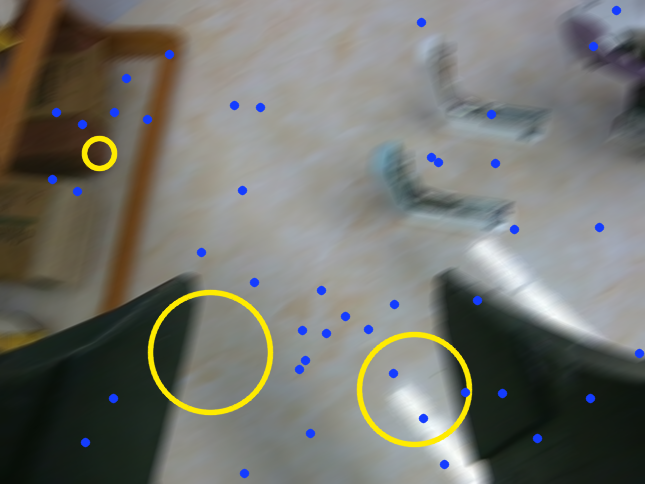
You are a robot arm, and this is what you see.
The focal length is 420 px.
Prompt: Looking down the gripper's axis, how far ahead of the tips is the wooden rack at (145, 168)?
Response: 10.2 inches

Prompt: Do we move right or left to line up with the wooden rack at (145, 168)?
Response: left

